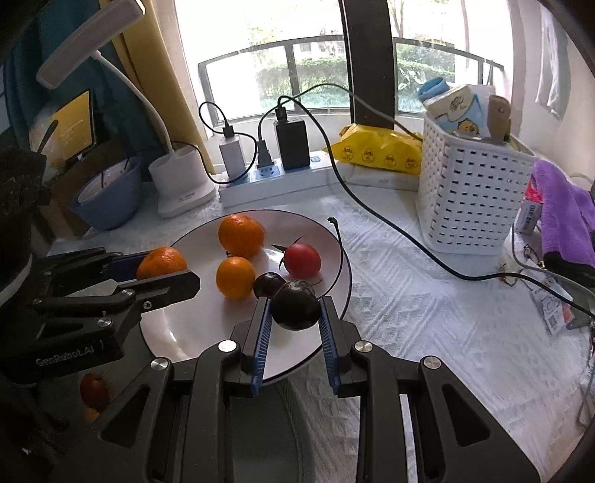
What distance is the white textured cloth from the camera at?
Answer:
16.5 cm
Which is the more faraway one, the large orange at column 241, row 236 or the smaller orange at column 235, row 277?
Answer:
the large orange
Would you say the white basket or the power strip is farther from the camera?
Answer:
the power strip
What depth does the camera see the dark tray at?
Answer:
10.4 cm
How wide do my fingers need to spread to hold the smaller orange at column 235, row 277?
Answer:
3.0 cm
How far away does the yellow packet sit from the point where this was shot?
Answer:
26.0 cm
